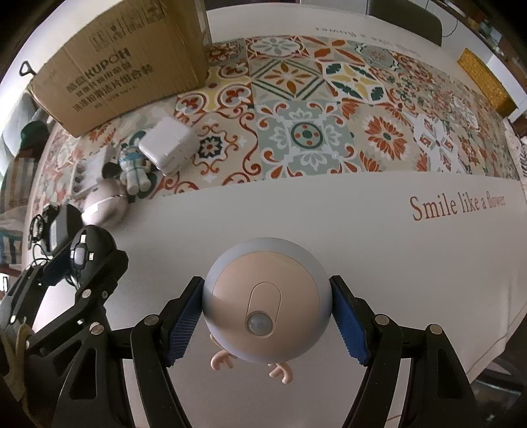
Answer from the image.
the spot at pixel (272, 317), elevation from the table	5.9 cm
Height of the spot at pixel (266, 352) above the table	5.5 cm
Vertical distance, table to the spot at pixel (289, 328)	5.8 cm
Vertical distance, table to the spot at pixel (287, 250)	5.0 cm
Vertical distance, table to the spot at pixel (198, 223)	0.0 cm
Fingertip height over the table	1.9 cm
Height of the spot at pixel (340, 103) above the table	0.0 cm
